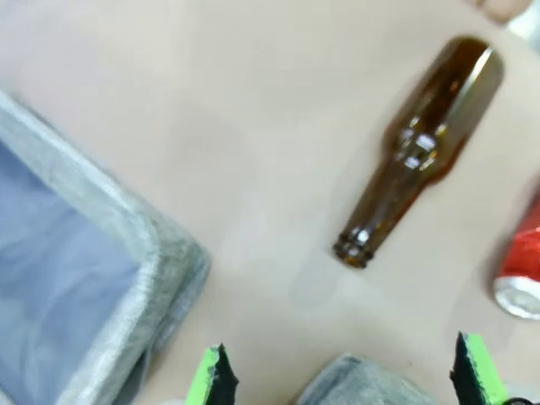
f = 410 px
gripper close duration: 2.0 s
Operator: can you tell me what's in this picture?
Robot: a brown bottle lies on a pale beige surface with part of a red can to its right, a grey fabric bin on the left, another grey fabric item at the bottom, and green-and-black gripper fingertips at the bottom edge.
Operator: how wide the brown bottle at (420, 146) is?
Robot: 4.5 cm
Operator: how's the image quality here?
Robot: it's bright but a bit soft and blurry, especially around the edges.
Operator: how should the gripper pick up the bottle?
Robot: close the fingers gently across its narrow width, since it could be glass and might slip or roll.
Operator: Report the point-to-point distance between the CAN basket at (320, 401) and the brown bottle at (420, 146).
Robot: 17.4 cm
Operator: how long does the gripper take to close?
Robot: 2.0 seconds
